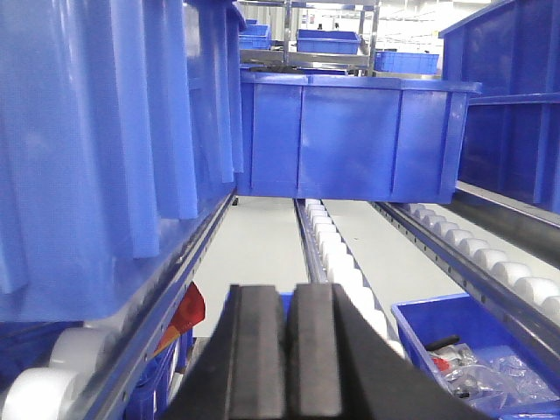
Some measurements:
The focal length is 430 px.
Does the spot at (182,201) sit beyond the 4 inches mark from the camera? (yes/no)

yes

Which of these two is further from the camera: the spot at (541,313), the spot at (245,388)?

the spot at (541,313)

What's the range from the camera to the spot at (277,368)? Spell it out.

three inches

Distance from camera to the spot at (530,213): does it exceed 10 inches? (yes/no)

yes

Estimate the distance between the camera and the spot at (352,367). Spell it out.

three inches

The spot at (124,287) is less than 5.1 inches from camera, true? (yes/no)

no

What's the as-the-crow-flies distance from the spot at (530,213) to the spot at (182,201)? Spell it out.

seventeen inches

